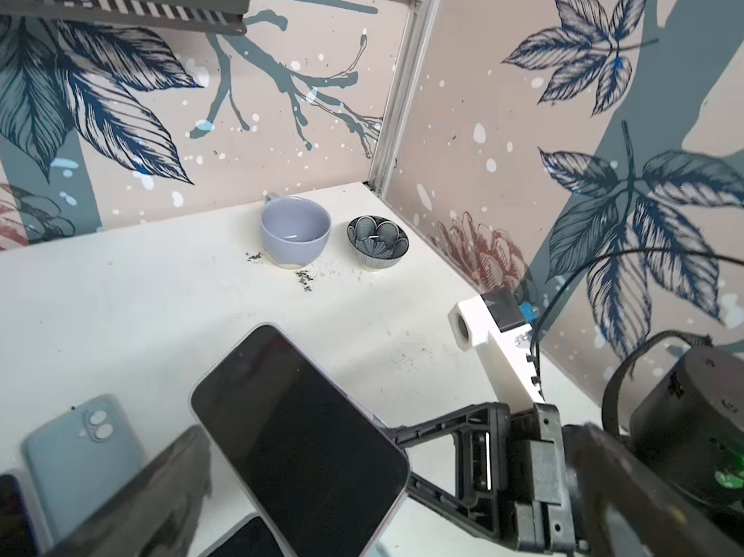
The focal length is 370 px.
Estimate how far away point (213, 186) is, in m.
0.691
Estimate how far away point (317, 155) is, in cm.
80.8
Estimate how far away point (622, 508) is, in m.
0.077
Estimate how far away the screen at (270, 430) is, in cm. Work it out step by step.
True span ≈ 14.6 cm
Edges: (211, 371), (378, 538)
Apparent span = √((378 − 211)² + (538 − 371)²) = 236 px
Depth = focal length × true span ÷ apparent span = 370 × 14.6 ÷ 236 = 22.9 cm
